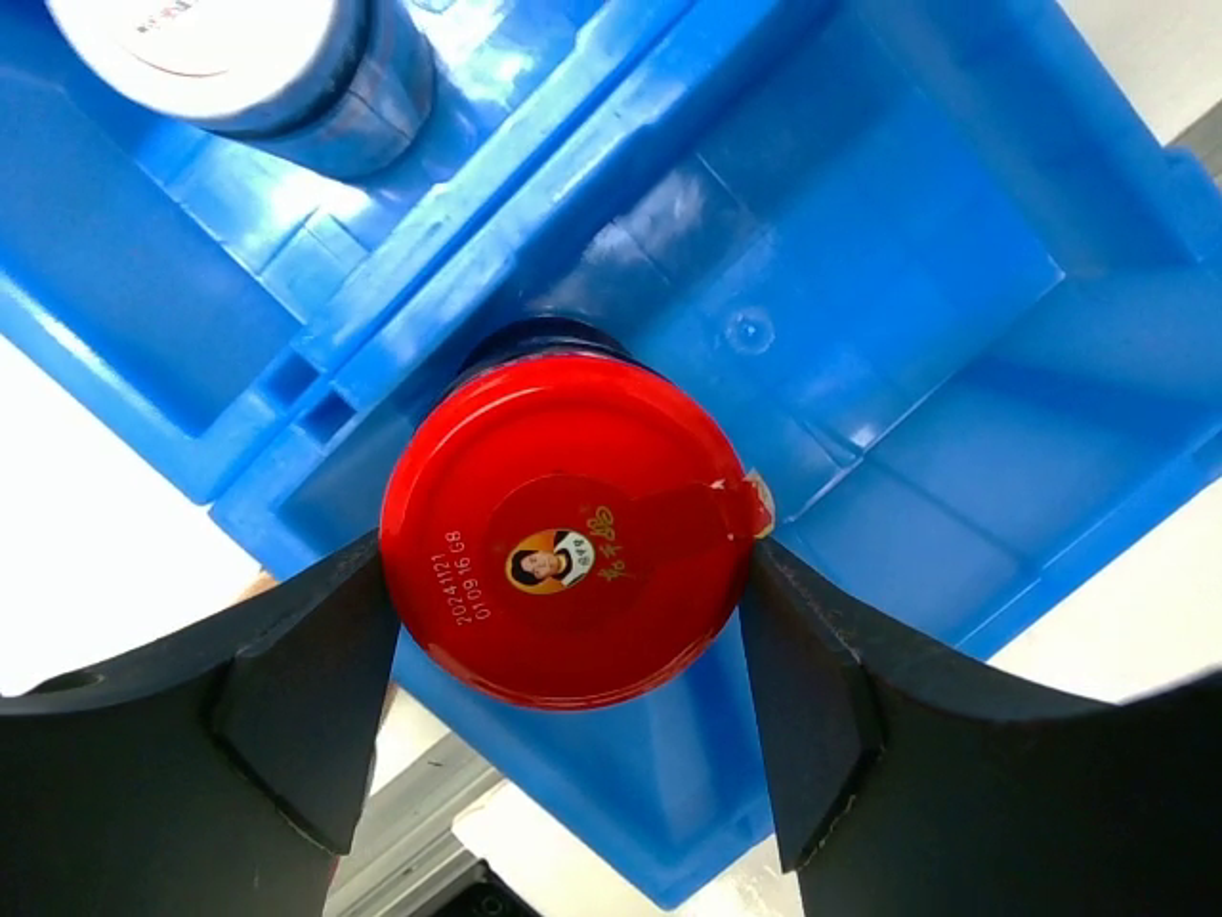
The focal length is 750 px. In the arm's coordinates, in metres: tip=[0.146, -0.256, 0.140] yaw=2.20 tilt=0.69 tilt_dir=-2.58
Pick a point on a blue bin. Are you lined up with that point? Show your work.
Blue bin: at (193, 281)
Going straight down, the gripper lands at: (569, 550)
Gap right in the image ≈ -0.108 m
Gap up in the image ≈ 0.057 m
Image right, in the arm's axes = (cos(yaw), sin(yaw)) = (cos(2.20), sin(2.20)) = (-0.589, 0.808)
Image up, in the arm's axes = (-sin(yaw), cos(yaw)) = (-0.808, -0.589)
Move = gap right * image right + gap up * image up = -0.108 * (-0.589, 0.808) + 0.057 * (-0.808, -0.589) = (0.018, -0.121) m
Target = tip + move = (0.146, -0.256) + (0.018, -0.121) = (0.164, -0.377) m
Length of the move = sqrt(0.018^2 + (-0.121)^2) = 0.122 m
Lined up (within 0.02 m)? 0.122 >= 0.02, so no
